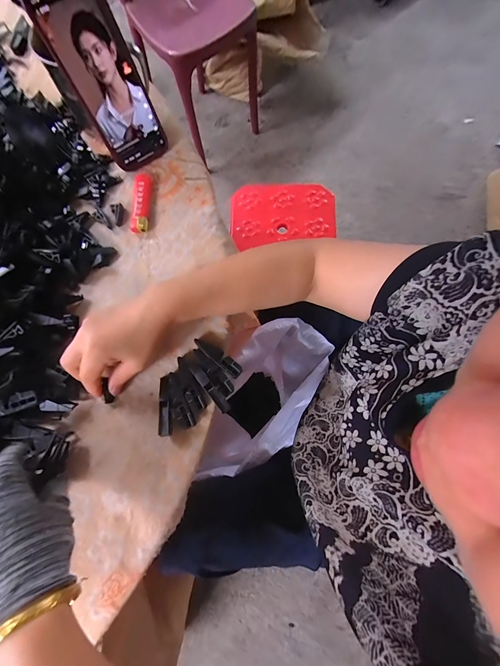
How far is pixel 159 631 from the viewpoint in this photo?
2.470ft

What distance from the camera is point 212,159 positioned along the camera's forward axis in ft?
3.819

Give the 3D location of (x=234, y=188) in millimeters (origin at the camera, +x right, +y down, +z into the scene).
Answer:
(-63, -563, 1164)

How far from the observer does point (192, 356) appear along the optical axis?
0.330 metres

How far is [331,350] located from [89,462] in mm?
411

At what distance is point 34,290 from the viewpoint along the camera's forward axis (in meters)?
0.327

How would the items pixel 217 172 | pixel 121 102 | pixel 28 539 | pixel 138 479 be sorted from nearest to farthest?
pixel 28 539
pixel 138 479
pixel 121 102
pixel 217 172

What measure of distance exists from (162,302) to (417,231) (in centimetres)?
132.9

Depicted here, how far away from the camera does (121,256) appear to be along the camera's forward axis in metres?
0.368

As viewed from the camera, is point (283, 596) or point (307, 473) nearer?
point (307, 473)

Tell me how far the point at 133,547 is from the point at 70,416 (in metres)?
0.158

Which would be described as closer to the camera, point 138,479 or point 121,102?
point 138,479

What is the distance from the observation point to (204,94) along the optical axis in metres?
1.104

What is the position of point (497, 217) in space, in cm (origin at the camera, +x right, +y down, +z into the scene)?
(95.7, -43.7, 112.0)

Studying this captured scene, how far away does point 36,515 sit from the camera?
0.722ft

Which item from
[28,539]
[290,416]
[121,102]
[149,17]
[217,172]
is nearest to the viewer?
[28,539]

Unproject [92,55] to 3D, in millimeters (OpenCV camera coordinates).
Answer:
(-165, -288, 318)

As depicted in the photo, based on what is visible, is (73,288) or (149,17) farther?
(149,17)

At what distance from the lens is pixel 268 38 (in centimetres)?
93.7

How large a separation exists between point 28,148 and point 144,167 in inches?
5.28

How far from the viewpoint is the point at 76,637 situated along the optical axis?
195 mm

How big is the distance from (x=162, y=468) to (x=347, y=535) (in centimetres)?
19.8

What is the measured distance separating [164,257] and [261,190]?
479 mm
